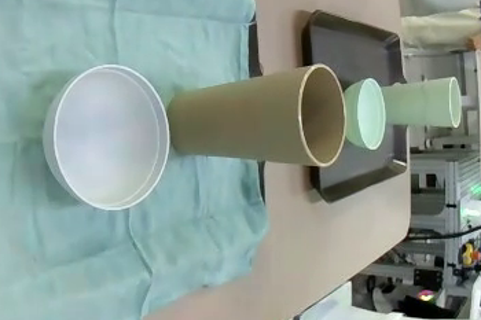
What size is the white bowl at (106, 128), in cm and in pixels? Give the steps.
Real span ≈ 12.2 cm
Edges: (105, 65), (105, 209)
Span in the image = 209 - 65 = 144 px
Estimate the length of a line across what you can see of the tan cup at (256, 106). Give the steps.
Real span ≈ 7.3 cm
Edges: (256, 77), (256, 160)
Span in the image = 160 - 77 = 83 px
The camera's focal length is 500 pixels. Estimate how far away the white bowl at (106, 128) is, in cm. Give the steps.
Depth = focal length · real span / span in the image = 500 · 12.2 / 144 = 42.4 cm
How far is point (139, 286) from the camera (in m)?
0.49
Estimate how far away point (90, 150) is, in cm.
42.6
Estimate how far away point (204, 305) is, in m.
0.61
